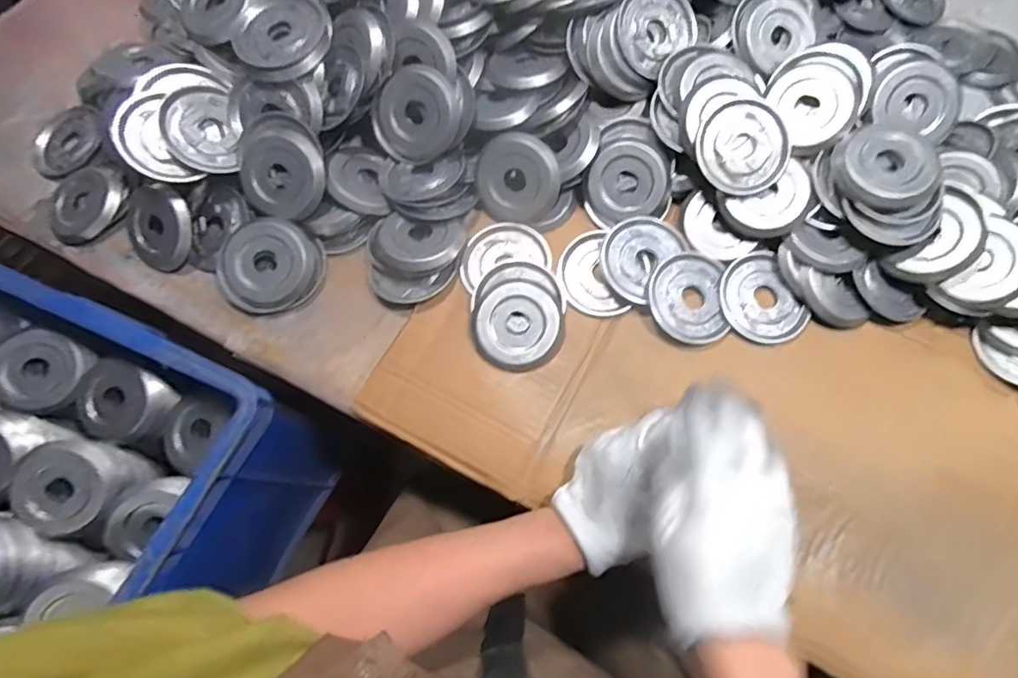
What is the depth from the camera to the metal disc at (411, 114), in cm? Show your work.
Edge pixels: (417, 64), (417, 164)
Physical size across the line of sight ~ 9.8 cm
Apparent size = 164 - 64 = 100 px
Focal length ~ 550 px
Distance = focal length * physical size / apparent size = 550 * 9.8 / 100 = 53.9 cm
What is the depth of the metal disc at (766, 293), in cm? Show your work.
Edge pixels: (735, 260), (785, 342)
Physical size across the line of sight ~ 8.9 cm
Apparent size = sqrt((785 - 735)**2 + (342 - 260)**2) = 96 px
Distance = focal length * physical size / apparent size = 550 * 8.9 / 96 = 51.0 cm
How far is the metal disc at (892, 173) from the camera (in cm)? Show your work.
Edge pixels: (830, 168), (941, 168)
Physical size across the line of sight ~ 9.6 cm
Apparent size = 941 - 830 = 111 px
Distance = focal length * physical size / apparent size = 550 * 9.6 / 111 = 47.6 cm
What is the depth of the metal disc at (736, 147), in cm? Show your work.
Edge pixels: (742, 99), (742, 196)
Physical size across the line of sight ~ 8.9 cm
Apparent size = 196 - 99 = 97 px
Distance = focal length * physical size / apparent size = 550 * 8.9 / 97 = 50.5 cm
